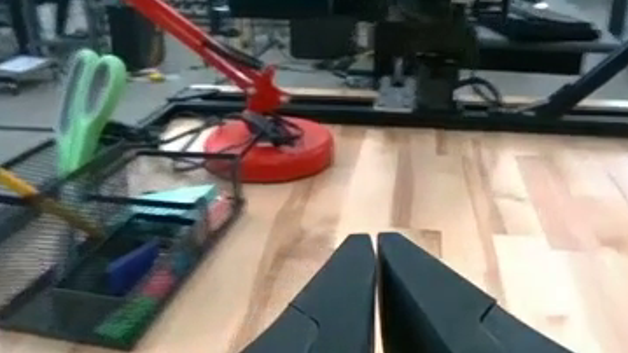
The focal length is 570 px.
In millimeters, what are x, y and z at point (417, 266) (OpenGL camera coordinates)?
(16, -14, -89)

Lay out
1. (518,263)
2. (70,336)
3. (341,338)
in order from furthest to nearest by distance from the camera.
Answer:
(518,263) → (70,336) → (341,338)

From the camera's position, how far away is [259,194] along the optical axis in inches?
17.36

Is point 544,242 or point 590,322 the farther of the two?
point 544,242

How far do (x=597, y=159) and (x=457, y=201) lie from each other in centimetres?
14.9

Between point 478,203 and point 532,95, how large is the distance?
10.53 inches

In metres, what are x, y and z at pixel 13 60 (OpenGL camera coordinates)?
(-1.886, 0.731, -3.543)

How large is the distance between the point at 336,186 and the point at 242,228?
0.089 meters

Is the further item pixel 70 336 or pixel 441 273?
pixel 70 336

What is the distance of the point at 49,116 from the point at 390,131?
2.652 meters

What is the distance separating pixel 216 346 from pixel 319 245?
0.105 meters

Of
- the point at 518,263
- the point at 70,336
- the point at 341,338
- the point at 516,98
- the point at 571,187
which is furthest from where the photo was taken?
the point at 516,98

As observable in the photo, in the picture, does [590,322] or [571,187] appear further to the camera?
[571,187]

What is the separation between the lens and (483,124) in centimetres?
57.3

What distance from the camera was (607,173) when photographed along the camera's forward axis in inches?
17.94

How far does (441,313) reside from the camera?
0.072 meters

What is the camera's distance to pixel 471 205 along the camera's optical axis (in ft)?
1.374

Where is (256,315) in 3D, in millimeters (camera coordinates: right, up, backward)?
(-32, -77, -319)

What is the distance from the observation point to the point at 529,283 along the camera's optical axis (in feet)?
1.104

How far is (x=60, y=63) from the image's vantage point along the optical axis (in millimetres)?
3498

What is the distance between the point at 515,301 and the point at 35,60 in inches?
146.12

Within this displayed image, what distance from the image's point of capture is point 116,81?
1.200 ft

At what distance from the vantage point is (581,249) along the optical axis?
0.365 meters
